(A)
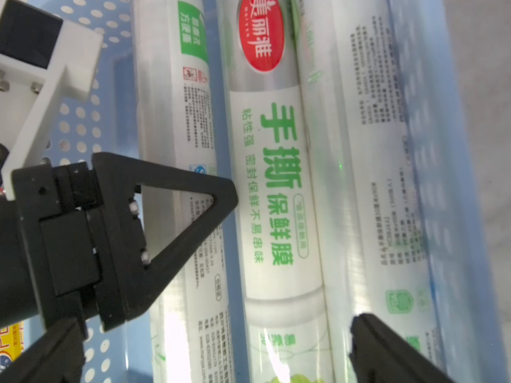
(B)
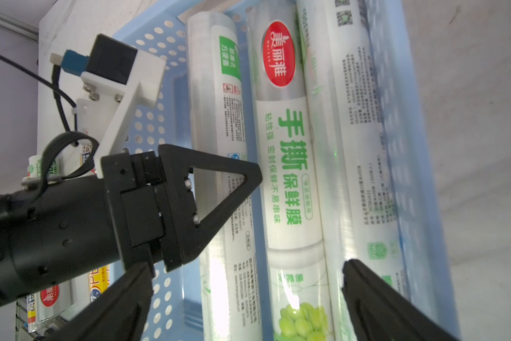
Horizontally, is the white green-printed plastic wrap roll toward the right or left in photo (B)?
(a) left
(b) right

b

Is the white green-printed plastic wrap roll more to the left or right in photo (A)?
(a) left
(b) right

b

